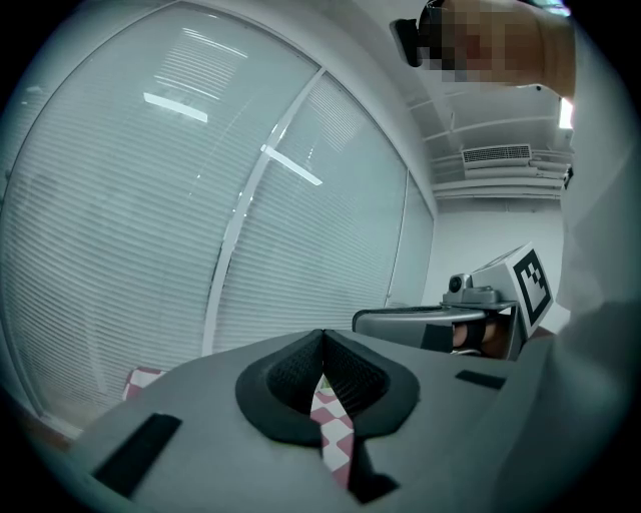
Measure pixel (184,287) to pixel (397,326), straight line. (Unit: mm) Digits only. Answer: 542
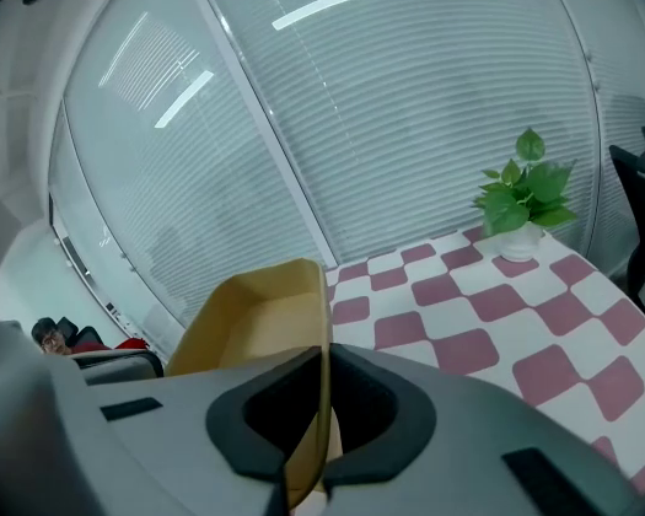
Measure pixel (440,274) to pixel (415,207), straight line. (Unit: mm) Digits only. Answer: 205
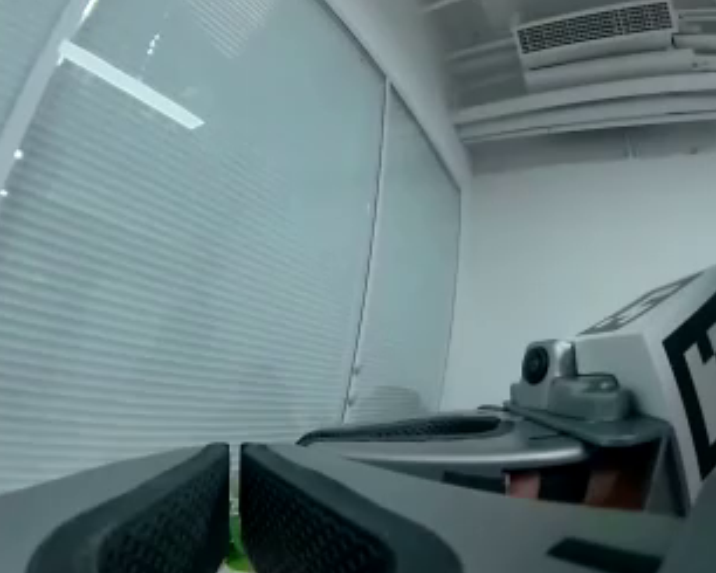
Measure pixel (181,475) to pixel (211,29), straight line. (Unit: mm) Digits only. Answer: 940
